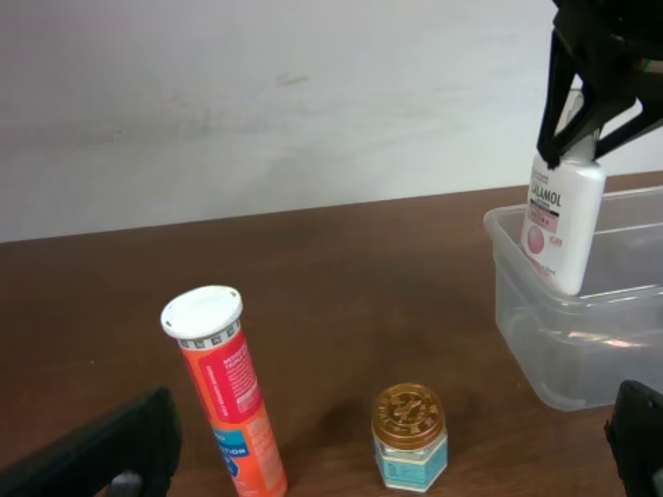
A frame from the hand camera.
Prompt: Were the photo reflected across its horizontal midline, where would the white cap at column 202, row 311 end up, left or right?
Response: left

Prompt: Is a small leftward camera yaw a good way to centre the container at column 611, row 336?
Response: no

